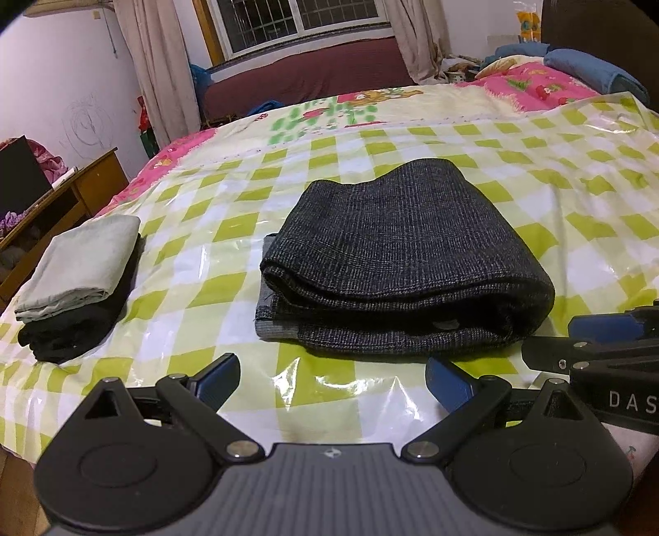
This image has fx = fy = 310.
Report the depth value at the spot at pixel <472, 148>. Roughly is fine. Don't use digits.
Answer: Eighteen inches
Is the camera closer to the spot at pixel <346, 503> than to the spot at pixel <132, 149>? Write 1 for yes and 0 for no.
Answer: 1
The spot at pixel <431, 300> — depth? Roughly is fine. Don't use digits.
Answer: Seven inches
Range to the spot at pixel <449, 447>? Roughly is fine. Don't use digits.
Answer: Two inches
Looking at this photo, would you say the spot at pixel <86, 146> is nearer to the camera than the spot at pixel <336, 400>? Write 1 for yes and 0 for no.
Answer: 0
